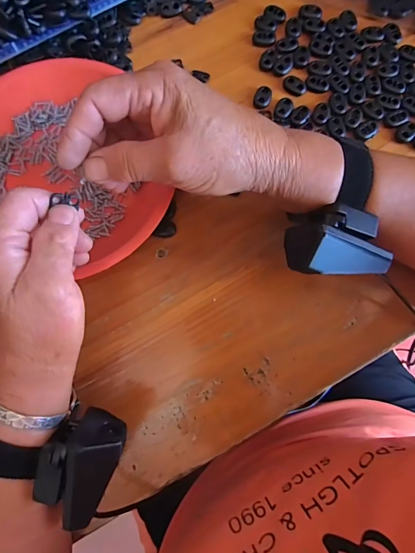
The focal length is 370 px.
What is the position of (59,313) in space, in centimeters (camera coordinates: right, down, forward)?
(-8.0, 2.0, 19.9)

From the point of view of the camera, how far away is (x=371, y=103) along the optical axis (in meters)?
0.332

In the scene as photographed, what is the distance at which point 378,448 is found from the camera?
0.825 ft

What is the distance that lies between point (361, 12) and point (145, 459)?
450 millimetres

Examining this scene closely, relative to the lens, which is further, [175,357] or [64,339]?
[175,357]

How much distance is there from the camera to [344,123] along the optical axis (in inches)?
12.96

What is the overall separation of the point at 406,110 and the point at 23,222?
0.331 metres

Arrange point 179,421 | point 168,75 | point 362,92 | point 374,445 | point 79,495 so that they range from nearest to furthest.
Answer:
1. point 168,75
2. point 79,495
3. point 374,445
4. point 179,421
5. point 362,92

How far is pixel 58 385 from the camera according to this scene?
0.217m

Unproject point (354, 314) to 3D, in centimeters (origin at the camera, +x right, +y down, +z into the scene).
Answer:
(12.1, 3.1, 31.0)

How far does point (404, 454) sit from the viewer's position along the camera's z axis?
237 millimetres

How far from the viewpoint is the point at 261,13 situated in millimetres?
355

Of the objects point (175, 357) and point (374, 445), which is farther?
point (175, 357)

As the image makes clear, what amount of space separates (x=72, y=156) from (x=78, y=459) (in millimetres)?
171

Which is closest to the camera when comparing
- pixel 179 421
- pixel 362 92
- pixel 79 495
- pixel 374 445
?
pixel 79 495

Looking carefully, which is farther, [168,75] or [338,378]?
[338,378]

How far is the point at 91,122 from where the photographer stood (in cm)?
20.3

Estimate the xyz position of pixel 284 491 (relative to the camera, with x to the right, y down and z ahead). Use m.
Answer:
(0.053, 0.147, 0.262)

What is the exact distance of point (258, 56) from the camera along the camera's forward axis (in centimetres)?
34.6

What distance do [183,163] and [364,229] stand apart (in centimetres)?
11.8

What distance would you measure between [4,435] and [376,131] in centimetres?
36.1

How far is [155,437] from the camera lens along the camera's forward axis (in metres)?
0.295

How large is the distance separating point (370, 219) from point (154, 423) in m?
0.218
